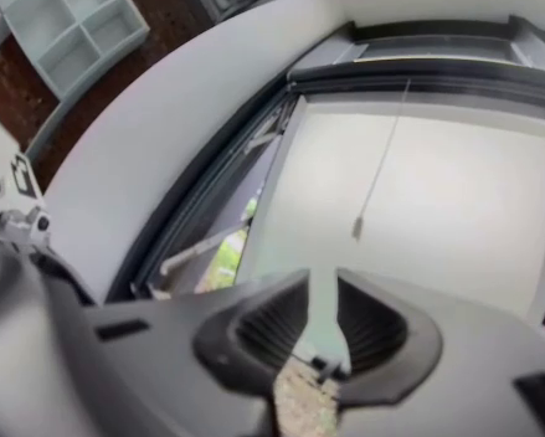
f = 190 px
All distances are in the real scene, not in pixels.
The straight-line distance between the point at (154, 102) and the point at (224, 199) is 32.3 centimetres.
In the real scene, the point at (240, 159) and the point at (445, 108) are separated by 59.7 centimetres, point to point.
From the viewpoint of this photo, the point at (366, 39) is 65.9 centimetres away.
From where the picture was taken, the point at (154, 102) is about 37.9 centimetres away.
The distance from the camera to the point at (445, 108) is 29.0 centimetres.
